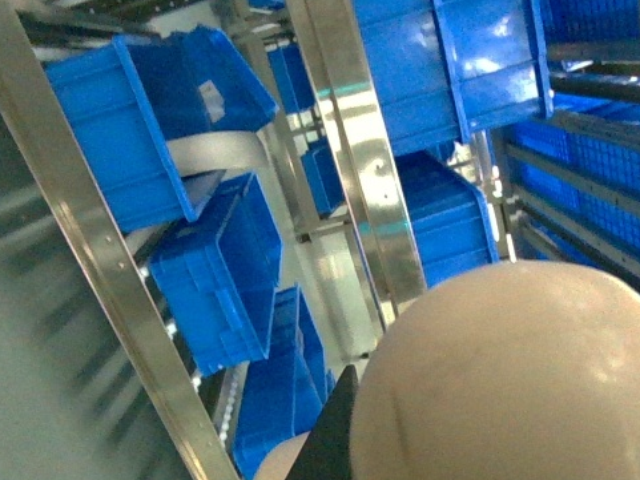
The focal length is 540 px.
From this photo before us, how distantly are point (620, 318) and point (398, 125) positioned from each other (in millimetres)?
918

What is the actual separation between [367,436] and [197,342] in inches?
49.29

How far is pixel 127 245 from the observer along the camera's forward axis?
1078 millimetres

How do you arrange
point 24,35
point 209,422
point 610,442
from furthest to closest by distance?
point 209,422, point 24,35, point 610,442

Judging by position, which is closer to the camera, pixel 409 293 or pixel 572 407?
pixel 572 407

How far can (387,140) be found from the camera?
36.59 inches

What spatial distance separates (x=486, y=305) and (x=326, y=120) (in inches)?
32.32

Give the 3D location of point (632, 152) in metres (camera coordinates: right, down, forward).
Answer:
(0.687, -0.194, 1.129)

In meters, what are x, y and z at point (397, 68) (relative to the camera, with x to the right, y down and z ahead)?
(0.133, -0.295, 0.918)

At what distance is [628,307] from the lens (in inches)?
2.88

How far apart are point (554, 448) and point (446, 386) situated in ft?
0.050

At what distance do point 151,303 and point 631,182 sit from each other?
42.90 inches

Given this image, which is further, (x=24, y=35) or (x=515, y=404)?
(x=24, y=35)

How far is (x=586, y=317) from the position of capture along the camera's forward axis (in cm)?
7.1

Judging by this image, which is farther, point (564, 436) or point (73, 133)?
point (73, 133)

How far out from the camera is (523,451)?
6.4 cm

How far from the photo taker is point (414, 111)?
947mm

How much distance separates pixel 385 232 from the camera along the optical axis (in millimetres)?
996

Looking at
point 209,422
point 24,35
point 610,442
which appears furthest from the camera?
point 209,422

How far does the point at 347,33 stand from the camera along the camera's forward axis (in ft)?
2.871

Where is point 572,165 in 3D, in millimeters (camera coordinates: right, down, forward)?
(697, -206, 1430)

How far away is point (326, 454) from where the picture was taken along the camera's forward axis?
0.081 m

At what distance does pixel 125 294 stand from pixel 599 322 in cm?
113.6
